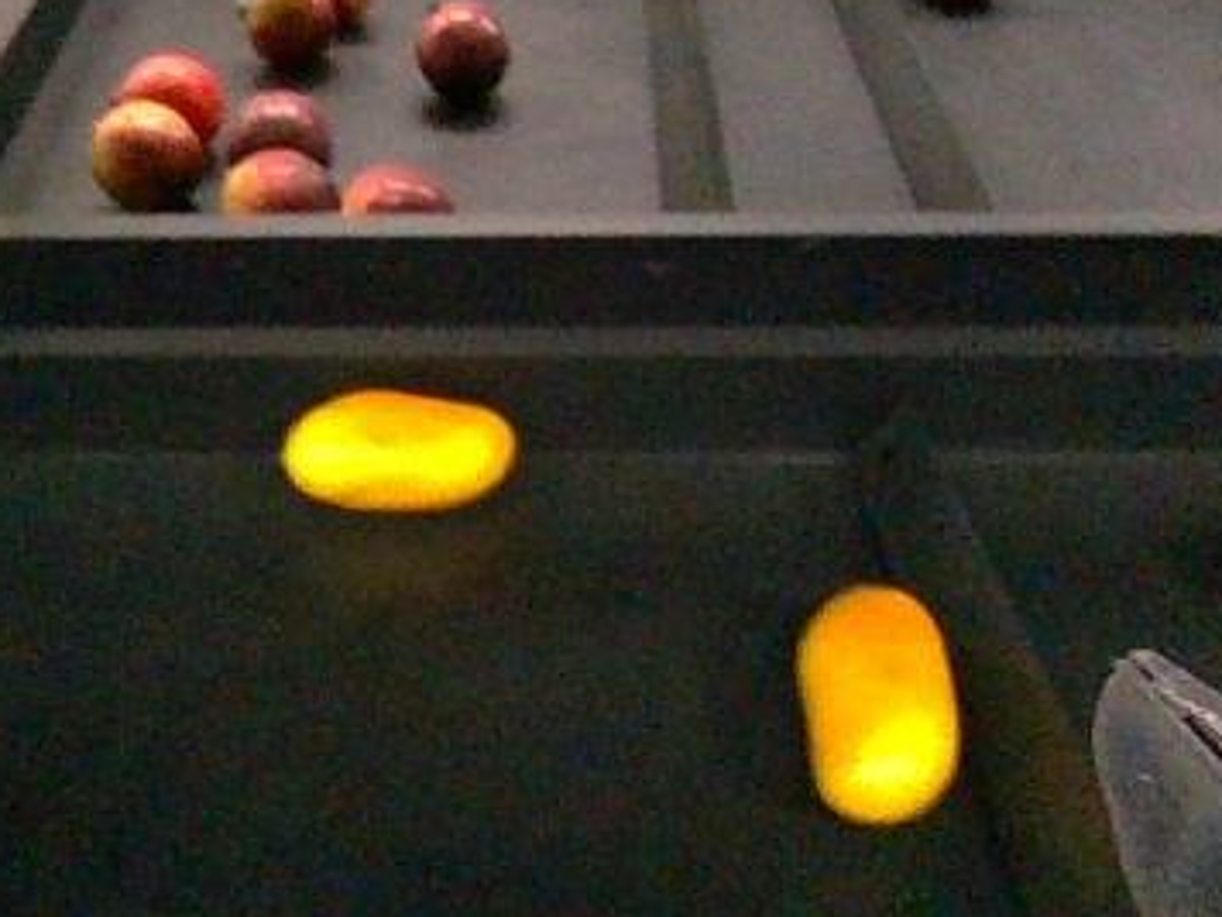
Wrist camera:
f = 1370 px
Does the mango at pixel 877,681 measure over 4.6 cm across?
yes

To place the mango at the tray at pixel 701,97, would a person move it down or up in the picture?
up

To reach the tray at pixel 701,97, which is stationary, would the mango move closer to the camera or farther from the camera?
farther

